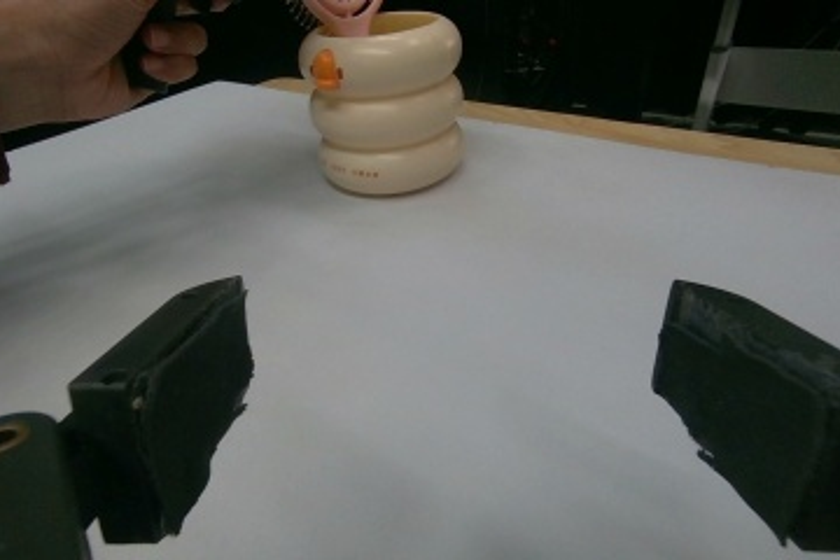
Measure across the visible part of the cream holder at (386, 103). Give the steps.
Physical span ≈ 9.5 cm
Edge pixels: (314, 120), (460, 88)
Span in pixels = sqrt((460 - 314)^2 + (120 - 88)^2) = 149 px
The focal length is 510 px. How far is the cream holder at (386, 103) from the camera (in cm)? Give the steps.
Depth = focal length * physical span / span in pixels = 510 * 9.5 / 149 = 32.5 cm
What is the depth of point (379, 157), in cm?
31.9
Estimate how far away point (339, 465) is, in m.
0.177
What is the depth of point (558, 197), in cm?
31.8
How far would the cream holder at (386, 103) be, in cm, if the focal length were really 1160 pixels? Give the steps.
Depth = focal length * physical span / span in pixels = 1160 * 9.5 / 149 = 74.0 cm
